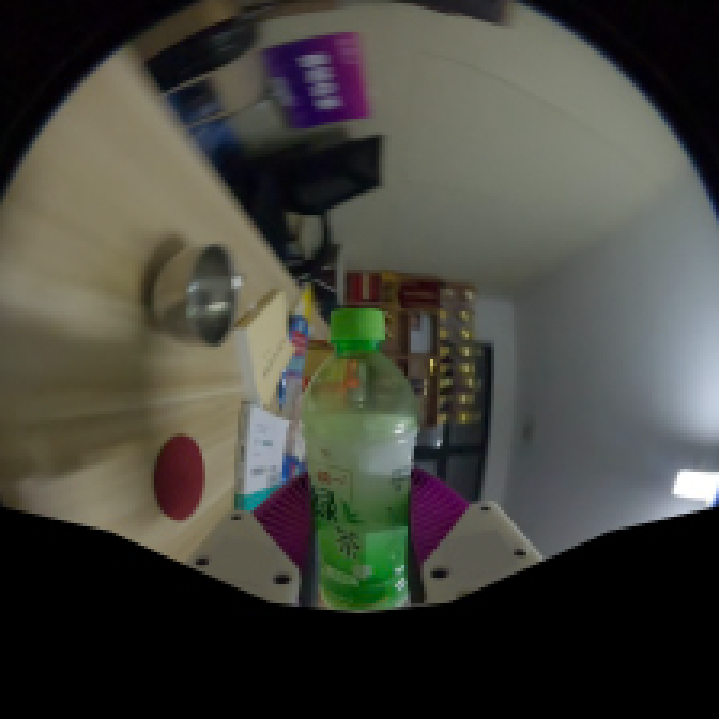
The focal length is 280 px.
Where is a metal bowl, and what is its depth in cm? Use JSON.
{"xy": [190, 274], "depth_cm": 16.6}
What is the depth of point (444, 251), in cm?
252.2
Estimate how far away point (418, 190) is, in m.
1.658
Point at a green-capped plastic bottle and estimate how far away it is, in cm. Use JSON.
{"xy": [357, 409], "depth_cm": 10.1}
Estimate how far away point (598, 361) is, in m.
1.779
